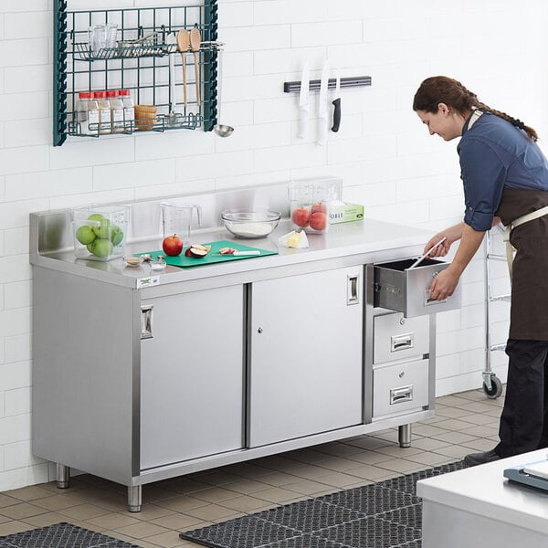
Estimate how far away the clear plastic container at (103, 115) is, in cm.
704.0
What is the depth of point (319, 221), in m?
7.84
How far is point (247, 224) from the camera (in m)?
7.65
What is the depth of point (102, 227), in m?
6.89
